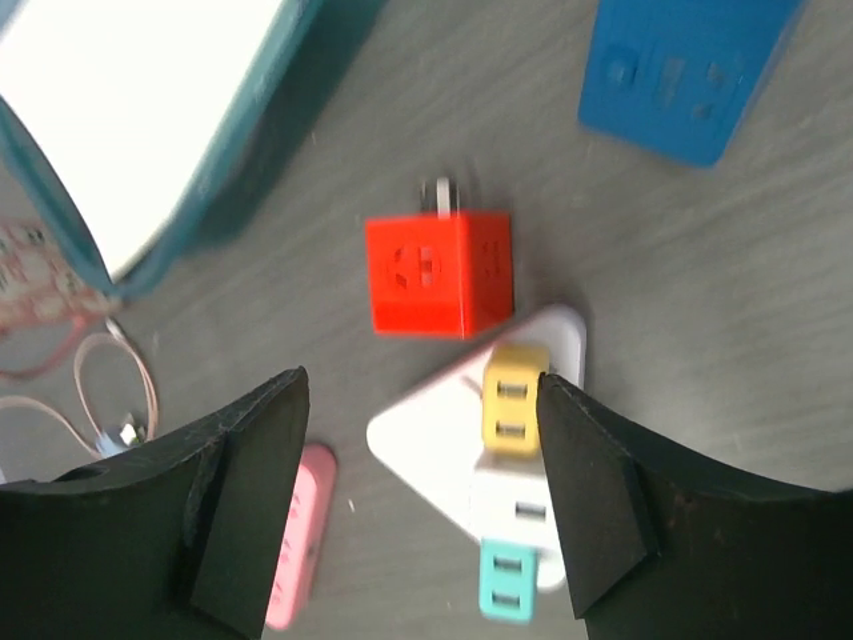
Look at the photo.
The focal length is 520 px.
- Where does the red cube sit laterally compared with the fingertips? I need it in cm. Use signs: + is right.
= 0.8
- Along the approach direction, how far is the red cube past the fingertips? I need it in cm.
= 9.7
